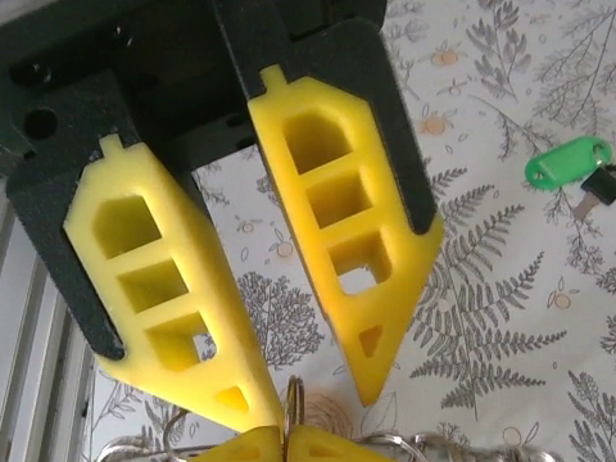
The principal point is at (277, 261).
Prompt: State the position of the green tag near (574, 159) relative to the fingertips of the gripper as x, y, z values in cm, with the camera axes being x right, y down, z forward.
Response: (16.4, -9.2, 18.2)

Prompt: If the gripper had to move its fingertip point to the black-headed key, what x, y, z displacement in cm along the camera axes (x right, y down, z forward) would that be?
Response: (17.5, -7.5, 17.6)

